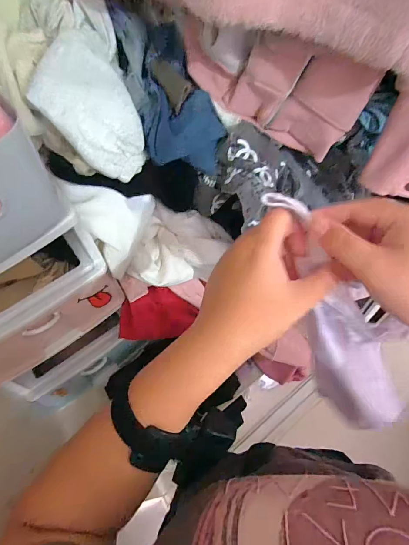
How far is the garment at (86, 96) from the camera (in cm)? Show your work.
Edge pixels: (55, 38), (129, 181)
Actual size ~ 23.2 cm
Size in pixels = sqrt((129 - 55)**2 + (181 - 38)**2) = 161 px
Focal length ~ 320 px
Depth = focal length * actual size / size in pixels = 320 * 23.2 / 161 = 46.1 cm
